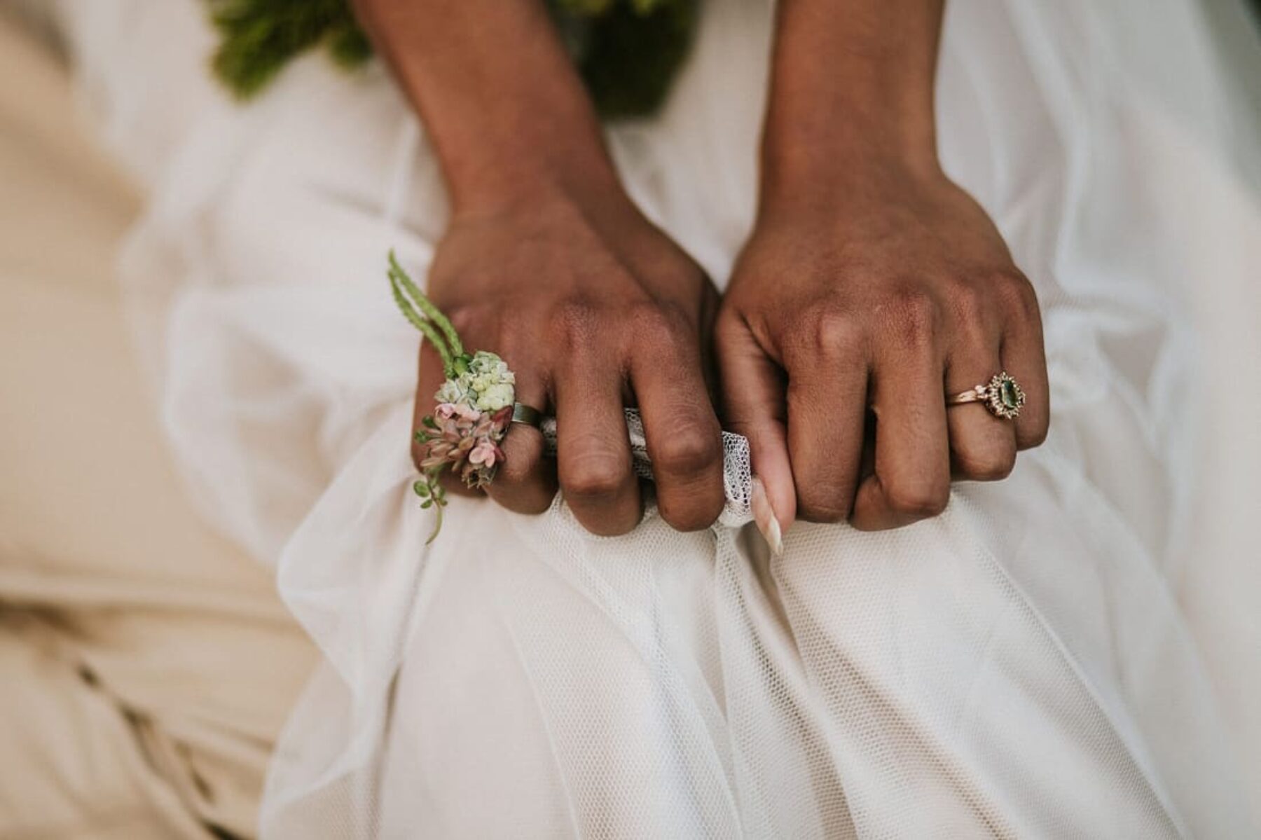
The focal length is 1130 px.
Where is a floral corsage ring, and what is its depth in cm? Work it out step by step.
Location: (457, 403)
Edges: (391, 251), (474, 486)
Apparent size = sqrt((474 - 391)^2 + (486 - 251)^2) = 249 px
Actual size ≈ 6.7 cm
Depth = focal length * actual size / apparent size = 1130 * 6.7 / 249 = 30.4 cm
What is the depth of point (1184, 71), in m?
0.404
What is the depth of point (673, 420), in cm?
30.7
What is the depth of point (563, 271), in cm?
34.5
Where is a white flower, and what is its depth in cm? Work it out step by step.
Location: (480, 384)
Edges: (435, 395), (515, 376)
Apparent size = sqrt((515 - 435)^2 + (395 - 376)^2) = 82 px
Actual size ≈ 2.2 cm
Depth = focal length * actual size / apparent size = 1130 * 2.2 / 82 = 30.3 cm
